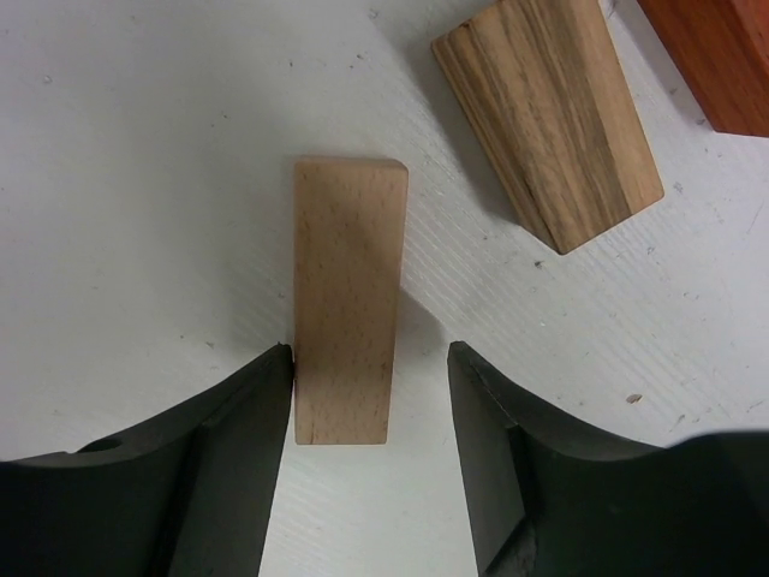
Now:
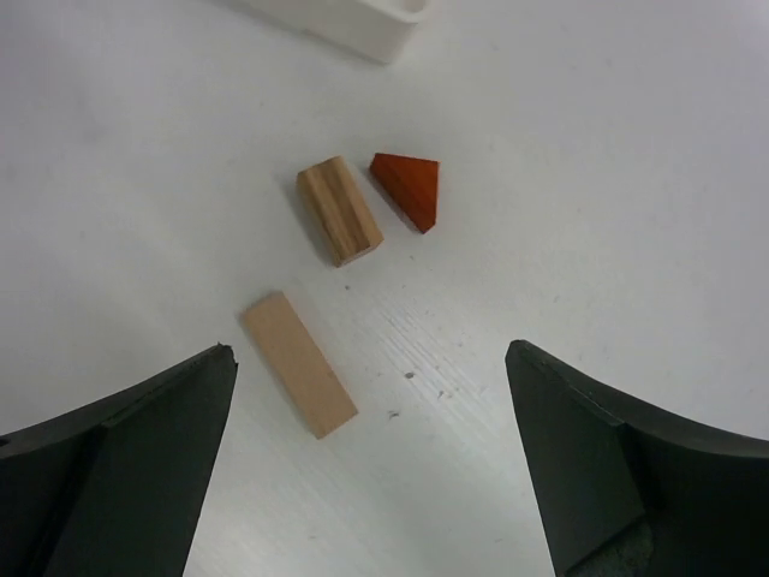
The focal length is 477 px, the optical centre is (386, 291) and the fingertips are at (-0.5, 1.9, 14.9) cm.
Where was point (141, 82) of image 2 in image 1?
out of view
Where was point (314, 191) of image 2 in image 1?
[502, 85]
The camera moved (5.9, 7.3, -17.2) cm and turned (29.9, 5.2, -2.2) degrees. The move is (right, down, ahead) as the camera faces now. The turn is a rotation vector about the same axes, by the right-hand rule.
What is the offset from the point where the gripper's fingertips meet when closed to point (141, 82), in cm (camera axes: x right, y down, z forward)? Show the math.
Same point in image 1: out of view, so can't triangulate
Depth by eye ≈ 30.2 cm
Right of the camera ≈ -15.8 cm
Down from the camera ≈ -13.5 cm
Offset = (right, down, depth) − fingertips = (-15.8, -13.5, 30.2) − (-0.5, 1.9, 14.9) = (-15.3, -15.4, 15.3) cm
Between the fingers? no
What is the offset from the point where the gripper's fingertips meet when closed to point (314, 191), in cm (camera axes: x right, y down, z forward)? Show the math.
Same point in image 1: (502, 85)
Lens distortion: small
Without the rotation = (502, 85) rotated by (-29.9, -5.2, 2.2) degrees = (452, 350)
Shift in y = 350 − 191 = 159 px
Pixels from centre = 350 − 291 = 59 px
Depth = (focal length × move down − pixels from centre × move ahead) ÷ shift = (477 × 7.3 − 59 × (-17.2)) ÷ 159 = (3482.1 − (-1014.8)) ÷ 159 = 4496.9 ÷ 159 = 28.3 cm
Right of the camera = (x − centre x) × depth ÷ focal length = (314 − 386) × 28.3 ÷ 477 = -4.3 cm
Down from the camera = (y − centre y) × depth ÷ focal length = (191 − 291) × 28.3 ÷ 477 = -5.9 cm
Offset = (right, down, depth) − fingertips = (-4.3, -5.9, 28.3) − (-0.5, 1.9, 14.9) = (-3.8, -7.8, 13.4) cm
Between the fingers? no
